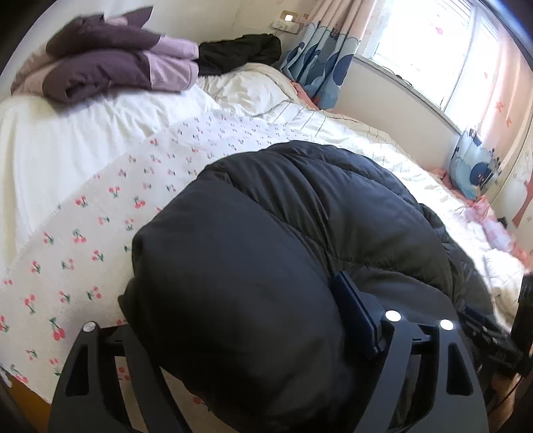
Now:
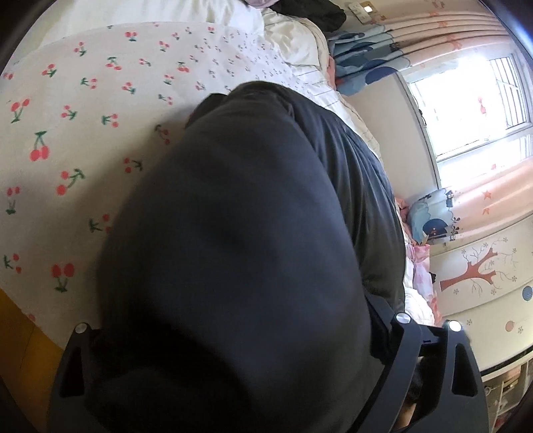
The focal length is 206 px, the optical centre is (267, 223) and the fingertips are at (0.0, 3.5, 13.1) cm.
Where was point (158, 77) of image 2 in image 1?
[120, 228]
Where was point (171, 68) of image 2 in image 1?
[129, 210]
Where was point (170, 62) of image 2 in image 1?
[127, 204]
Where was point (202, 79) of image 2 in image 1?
[163, 201]
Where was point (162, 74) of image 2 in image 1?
[123, 222]
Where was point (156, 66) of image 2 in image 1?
[115, 217]
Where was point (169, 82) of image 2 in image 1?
[131, 227]
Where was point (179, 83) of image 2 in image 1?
[141, 223]
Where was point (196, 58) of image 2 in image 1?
[149, 183]
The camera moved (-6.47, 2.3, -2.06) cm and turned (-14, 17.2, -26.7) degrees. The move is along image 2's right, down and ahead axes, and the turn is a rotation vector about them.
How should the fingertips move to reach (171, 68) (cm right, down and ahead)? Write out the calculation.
Same point in image 1: (129, 210)
Lens distortion: large, but it mostly cancels out here
With the camera's turn undone = (129, 210) rotated by (14, -17.2, 26.7) degrees = (38, 38)
Disparity in x = 38 - 171 = -133 px
Pixels from centre = 38 - 267 = -229 px
Depth = (focal length * move right - pixels from centre * move ahead) / disparity = (206 * (-6.47) - (-229) * (-2.06)) / (-133) = (-1332.82 - 471.74) / (-133) = -1804.56 / (-133) = 13.6 cm
Right of the camera ~ -9.1 cm
Down from the camera ~ -14.6 cm
From the fingertips = (right, down, depth) - fingertips = (-9.1, -14.6, 13.6) - (0.0, 3.5, 13.1) = (-9.1, -18.1, 0.5) cm
Would the fingertips close on that exact spot? no
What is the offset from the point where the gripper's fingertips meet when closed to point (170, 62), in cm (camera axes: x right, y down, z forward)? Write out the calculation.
Same point in image 1: (127, 204)
Lens distortion: large, but it mostly cancels out here
With the camera's turn undone = (127, 204) rotated by (14, -17.2, 26.7) degrees = (37, 27)
Disparity in x = 37 - 170 = -133 px
Pixels from centre = 37 - 267 = -230 px
Depth = (focal length * move right - pixels from centre * move ahead) / disparity = (206 * (-6.47) - (-230) * (-2.06)) / (-133) = (-1332.82 - 473.8) / (-133) = -1806.62 / (-133) = 13.6 cm
Right of the camera ~ -9.4 cm
Down from the camera ~ -15.5 cm
From the fingertips = (right, down, depth) - fingertips = (-9.4, -15.5, 13.6) - (0.0, 3.5, 13.1) = (-9.4, -19.0, 0.5) cm
Would the fingertips close on that exact spot? no
